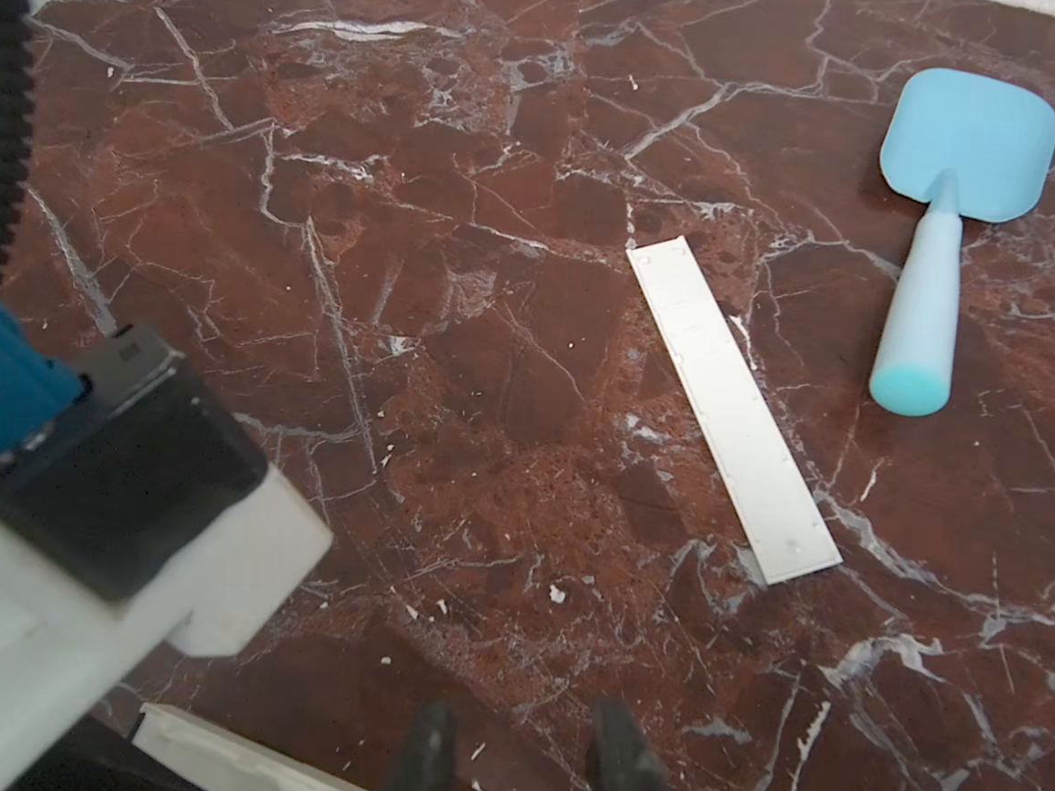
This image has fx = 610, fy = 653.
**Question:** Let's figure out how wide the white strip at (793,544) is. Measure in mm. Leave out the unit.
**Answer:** 28

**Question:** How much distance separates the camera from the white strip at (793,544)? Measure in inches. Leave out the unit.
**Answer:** 9

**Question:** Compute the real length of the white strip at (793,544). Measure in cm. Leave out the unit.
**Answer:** 15

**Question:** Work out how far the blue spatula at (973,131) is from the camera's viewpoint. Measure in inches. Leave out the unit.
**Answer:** 12

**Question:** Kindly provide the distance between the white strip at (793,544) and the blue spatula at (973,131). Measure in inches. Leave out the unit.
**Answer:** 9

